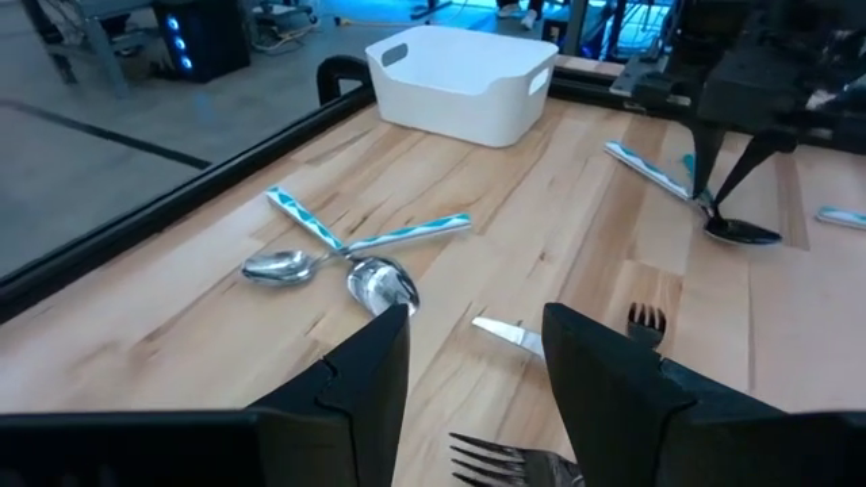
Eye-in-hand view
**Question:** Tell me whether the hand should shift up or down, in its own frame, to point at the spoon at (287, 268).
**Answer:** down

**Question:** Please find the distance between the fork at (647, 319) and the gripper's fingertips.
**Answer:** 22cm

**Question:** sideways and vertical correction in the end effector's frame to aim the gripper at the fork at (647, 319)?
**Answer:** right: 12cm and down: 8cm

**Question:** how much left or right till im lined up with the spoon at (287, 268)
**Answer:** left: 12cm

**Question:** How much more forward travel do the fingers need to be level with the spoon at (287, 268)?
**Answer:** 20cm

